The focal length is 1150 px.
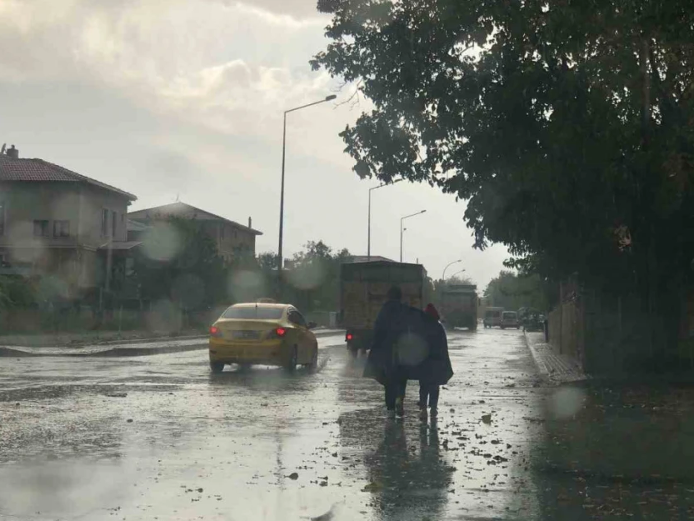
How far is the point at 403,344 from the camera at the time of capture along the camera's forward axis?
15.7 meters

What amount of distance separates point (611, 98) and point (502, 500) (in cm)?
1377

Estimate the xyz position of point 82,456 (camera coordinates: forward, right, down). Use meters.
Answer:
(10.89, -2.53, 1.87)

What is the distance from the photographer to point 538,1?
63.7 ft

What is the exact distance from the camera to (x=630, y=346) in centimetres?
2529

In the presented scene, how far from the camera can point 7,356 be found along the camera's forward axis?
3151 cm

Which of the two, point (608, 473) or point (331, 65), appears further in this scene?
point (331, 65)

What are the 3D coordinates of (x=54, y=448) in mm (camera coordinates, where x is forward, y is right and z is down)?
(11399, -2933, 1889)

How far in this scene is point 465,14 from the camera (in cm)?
2030

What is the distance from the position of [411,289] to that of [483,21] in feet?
62.6

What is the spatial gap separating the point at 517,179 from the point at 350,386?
16.3ft

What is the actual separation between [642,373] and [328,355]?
41.7ft

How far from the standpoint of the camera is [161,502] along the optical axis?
8427 millimetres

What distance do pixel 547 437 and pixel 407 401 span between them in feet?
17.3

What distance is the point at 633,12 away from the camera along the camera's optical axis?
14915 mm

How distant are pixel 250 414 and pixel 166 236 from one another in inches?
2188

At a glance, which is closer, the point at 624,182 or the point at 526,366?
the point at 624,182

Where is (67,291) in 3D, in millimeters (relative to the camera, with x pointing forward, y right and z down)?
(73308, -17993, 1988)

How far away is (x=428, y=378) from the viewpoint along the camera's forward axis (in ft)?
51.5

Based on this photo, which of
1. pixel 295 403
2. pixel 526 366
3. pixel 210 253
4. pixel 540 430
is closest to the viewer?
pixel 540 430

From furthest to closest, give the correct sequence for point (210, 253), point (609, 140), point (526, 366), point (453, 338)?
point (210, 253) → point (453, 338) → point (526, 366) → point (609, 140)

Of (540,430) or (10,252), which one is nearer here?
(540,430)

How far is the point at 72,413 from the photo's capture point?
585 inches
